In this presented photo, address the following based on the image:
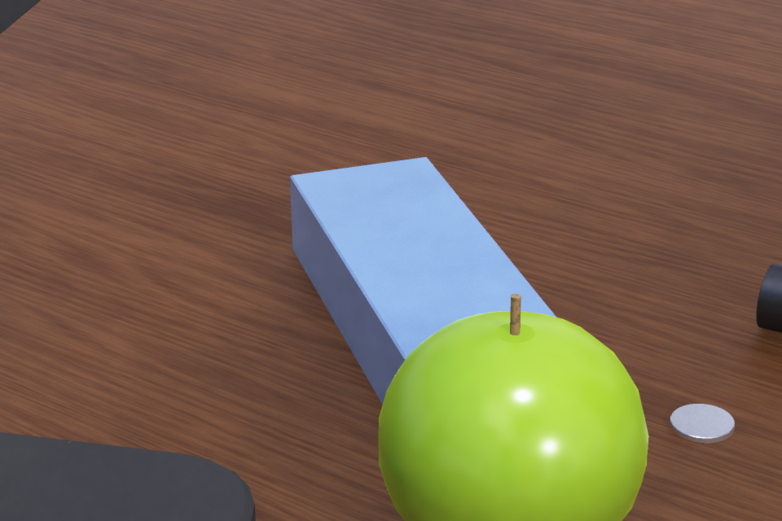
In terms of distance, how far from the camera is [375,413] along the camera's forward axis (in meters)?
0.511

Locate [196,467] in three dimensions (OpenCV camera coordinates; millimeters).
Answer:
(-52, 55, 470)

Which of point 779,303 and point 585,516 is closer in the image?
point 585,516

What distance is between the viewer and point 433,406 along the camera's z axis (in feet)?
1.370

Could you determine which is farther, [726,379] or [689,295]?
[689,295]

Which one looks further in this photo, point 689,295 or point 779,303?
point 689,295

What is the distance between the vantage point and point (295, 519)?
46.6cm

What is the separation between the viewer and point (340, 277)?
54.3cm

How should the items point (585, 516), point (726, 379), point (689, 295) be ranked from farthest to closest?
1. point (689, 295)
2. point (726, 379)
3. point (585, 516)

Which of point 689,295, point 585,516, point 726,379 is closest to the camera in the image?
point 585,516

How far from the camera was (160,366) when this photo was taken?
0.536 meters

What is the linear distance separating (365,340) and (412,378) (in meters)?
0.097

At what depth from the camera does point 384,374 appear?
1.666 feet

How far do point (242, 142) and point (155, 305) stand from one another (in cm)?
13.2

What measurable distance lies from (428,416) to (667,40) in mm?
406

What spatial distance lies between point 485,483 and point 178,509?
8.9cm

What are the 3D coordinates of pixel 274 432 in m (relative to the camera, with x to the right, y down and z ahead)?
(-0.033, 0.049, 0.503)

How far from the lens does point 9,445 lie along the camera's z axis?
48.0 cm

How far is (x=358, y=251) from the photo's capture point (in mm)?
540

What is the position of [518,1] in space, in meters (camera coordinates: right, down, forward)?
(0.060, -0.123, 0.832)

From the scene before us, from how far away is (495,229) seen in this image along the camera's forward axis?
618 mm

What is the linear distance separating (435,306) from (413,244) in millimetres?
40

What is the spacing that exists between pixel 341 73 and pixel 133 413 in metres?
0.274
